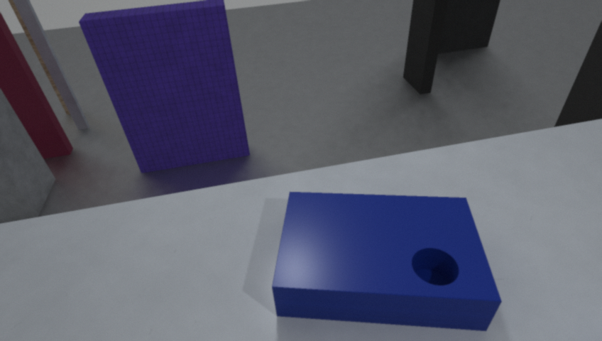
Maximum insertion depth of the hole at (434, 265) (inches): 1.5 inches
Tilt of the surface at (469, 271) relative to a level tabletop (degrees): 0°
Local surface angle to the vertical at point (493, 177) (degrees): 90°
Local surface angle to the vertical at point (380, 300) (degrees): 0°
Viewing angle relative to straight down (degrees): 51°
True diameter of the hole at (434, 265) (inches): 1.8 inches
